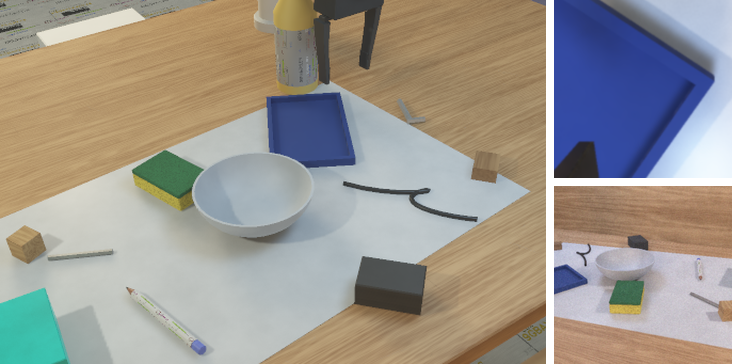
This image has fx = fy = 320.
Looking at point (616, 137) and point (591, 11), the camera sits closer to point (591, 11).
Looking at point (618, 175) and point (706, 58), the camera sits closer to point (706, 58).
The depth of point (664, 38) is 6.5 inches.
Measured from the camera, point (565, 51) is 6.8 inches away.
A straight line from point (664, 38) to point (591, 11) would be 1.4 inches long.
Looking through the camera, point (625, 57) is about 6.6 inches away.
